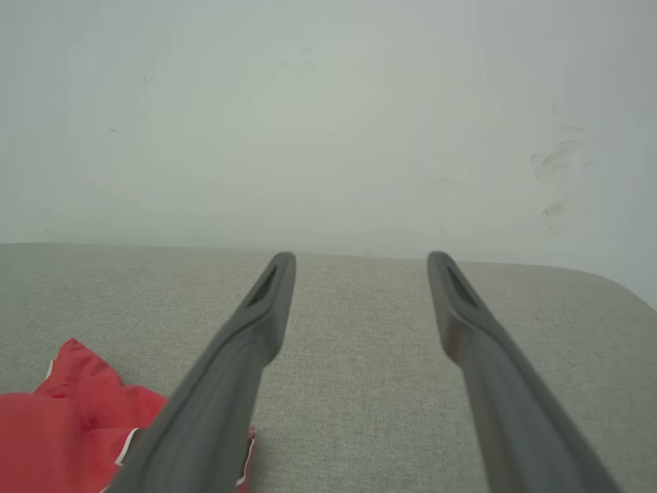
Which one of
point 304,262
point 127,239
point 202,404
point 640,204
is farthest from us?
point 127,239

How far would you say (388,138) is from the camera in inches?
23.47

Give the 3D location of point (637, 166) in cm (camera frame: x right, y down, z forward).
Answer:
(54.9, -14.4, 53.5)

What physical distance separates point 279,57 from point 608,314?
1.988 feet

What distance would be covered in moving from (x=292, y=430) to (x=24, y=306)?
0.363 m

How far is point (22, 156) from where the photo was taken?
2.489 feet

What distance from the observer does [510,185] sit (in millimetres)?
591

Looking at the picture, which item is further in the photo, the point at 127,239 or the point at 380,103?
the point at 127,239

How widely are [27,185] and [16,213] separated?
9.6 cm

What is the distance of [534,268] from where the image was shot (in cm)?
44.6

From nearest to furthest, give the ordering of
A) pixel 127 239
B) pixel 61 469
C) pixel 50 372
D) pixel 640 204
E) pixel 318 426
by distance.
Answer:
1. pixel 61 469
2. pixel 318 426
3. pixel 50 372
4. pixel 640 204
5. pixel 127 239

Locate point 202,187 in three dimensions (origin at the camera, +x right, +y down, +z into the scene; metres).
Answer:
(-0.255, -0.120, 0.705)

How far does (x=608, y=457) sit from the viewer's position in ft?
0.676

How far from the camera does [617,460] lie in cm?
20.4

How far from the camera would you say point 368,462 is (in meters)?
0.217

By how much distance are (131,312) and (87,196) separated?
539mm

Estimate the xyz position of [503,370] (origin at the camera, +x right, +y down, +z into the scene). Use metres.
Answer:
(0.036, 0.026, 0.066)

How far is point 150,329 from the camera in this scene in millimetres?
348

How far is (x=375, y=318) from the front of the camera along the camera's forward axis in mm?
348

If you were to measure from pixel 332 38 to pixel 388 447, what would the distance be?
0.577 meters

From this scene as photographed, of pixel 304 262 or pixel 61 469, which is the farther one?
pixel 304 262

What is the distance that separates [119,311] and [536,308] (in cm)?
45.9
